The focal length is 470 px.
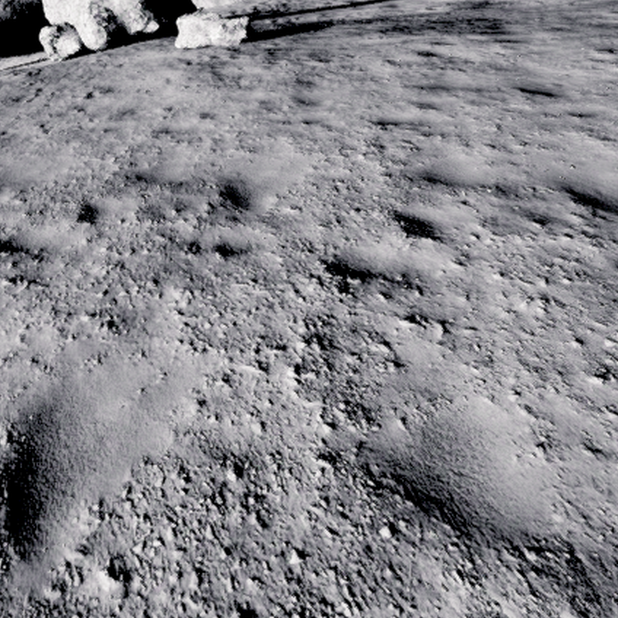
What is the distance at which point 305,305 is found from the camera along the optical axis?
13.7ft

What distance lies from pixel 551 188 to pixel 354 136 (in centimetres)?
299

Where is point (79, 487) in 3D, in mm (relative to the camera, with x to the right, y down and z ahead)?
(-1476, 1135, 2946)

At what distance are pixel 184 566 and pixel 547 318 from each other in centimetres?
316

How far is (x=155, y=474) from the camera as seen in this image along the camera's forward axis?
2997mm

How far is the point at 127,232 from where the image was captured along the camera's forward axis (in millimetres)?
5410

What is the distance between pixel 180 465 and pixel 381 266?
2578 millimetres

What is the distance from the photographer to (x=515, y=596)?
2.45 metres

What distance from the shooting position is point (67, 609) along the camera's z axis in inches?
96.0

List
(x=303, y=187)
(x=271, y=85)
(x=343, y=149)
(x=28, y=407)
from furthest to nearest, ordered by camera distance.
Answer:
(x=271, y=85)
(x=343, y=149)
(x=303, y=187)
(x=28, y=407)

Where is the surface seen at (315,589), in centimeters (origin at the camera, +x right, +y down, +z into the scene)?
(2, 142, 249)

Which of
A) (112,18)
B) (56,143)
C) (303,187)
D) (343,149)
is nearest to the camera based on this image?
(303,187)

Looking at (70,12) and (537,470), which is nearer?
(537,470)

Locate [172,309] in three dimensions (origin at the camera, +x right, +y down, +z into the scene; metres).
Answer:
(-1.27, 0.00, 4.23)

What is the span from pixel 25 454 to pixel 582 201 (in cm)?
572

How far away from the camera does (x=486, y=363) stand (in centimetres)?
356

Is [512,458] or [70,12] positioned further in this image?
[70,12]

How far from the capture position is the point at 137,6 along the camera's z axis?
21.4 m

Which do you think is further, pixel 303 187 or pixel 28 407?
pixel 303 187

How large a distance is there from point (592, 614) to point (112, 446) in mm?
2801

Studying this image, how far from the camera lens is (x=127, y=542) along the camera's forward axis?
2.68 metres

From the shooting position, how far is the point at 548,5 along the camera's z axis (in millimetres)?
15232

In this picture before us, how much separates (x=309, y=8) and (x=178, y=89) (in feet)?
101
